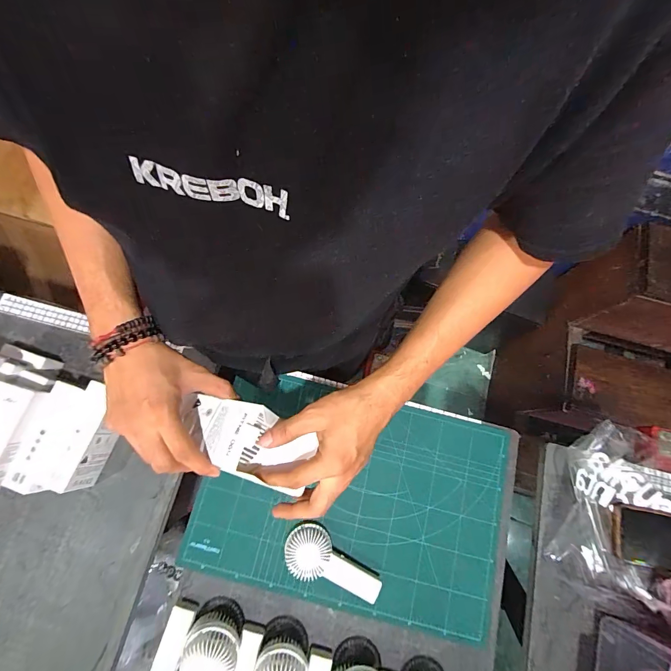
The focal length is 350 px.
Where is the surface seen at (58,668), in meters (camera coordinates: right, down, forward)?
(-0.370, 0.444, 0.467)

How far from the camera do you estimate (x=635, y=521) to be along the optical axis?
1.756 feet

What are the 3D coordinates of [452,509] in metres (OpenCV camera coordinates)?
(0.178, 0.265, 0.535)

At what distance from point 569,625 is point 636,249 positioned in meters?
0.83

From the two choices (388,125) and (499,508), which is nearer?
(388,125)

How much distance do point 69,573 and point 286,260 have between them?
1.804 feet

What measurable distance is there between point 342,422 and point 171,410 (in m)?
0.17

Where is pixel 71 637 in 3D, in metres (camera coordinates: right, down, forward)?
(-0.359, 0.410, 0.476)

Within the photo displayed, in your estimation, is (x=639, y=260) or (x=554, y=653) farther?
(x=639, y=260)

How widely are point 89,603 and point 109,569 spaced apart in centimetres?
4.4

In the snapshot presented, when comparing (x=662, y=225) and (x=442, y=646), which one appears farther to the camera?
(x=662, y=225)

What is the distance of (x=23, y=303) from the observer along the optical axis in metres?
0.59

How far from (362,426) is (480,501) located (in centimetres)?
32.0

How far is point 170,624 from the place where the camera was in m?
0.46

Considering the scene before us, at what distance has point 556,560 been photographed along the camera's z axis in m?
0.52

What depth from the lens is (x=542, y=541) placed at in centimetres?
53.5

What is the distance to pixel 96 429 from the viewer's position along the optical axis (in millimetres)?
488

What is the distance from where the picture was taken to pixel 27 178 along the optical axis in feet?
3.80

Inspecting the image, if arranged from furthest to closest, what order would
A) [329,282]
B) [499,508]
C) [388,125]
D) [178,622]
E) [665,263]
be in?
1. [665,263]
2. [499,508]
3. [178,622]
4. [329,282]
5. [388,125]

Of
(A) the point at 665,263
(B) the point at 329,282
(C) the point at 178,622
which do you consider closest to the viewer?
(B) the point at 329,282

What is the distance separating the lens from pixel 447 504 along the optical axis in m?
0.54

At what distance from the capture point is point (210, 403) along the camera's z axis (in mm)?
408

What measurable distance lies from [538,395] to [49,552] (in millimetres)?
1211
